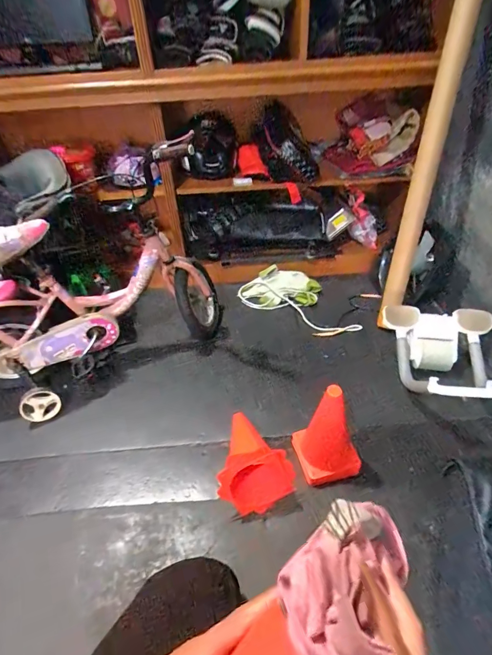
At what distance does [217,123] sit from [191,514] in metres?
1.366

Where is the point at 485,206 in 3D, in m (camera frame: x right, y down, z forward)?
(0.704, -0.355, 1.088)

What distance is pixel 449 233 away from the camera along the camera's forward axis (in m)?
1.253

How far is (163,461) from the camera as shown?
3.278ft

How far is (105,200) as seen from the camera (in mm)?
1343

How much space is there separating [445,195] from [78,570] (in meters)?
1.482

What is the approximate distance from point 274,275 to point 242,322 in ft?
0.947

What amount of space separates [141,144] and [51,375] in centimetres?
88.7

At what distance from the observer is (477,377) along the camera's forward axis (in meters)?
1.136

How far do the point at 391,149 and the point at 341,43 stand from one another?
1.353 feet

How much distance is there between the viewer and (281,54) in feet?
4.185

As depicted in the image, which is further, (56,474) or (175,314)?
(175,314)

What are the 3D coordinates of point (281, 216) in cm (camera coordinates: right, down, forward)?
(15.2, -47.3, 157.3)

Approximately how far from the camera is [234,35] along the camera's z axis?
1.297 m

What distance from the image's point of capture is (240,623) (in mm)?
322

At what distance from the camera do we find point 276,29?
130.3 centimetres

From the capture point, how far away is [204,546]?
0.825 m

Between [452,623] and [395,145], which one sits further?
[395,145]

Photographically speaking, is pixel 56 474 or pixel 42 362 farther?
pixel 42 362

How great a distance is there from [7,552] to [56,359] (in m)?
0.520

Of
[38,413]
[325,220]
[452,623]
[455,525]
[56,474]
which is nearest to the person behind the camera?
[452,623]

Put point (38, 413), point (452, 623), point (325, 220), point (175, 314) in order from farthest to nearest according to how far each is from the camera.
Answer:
point (325, 220), point (175, 314), point (38, 413), point (452, 623)

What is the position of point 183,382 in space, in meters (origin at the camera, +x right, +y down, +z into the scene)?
(-0.200, 0.176, 1.185)
